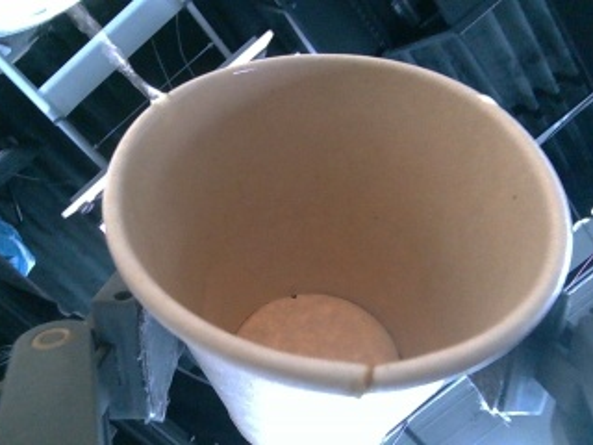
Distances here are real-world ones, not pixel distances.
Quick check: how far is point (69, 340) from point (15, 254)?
2.018 m
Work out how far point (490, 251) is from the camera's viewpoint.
0.082 m
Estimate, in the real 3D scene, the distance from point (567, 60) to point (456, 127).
2.692 m
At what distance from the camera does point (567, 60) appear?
2.214 m
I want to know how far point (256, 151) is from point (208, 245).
0.029 m
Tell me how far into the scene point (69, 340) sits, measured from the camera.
0.063 m
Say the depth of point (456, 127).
0.085 m
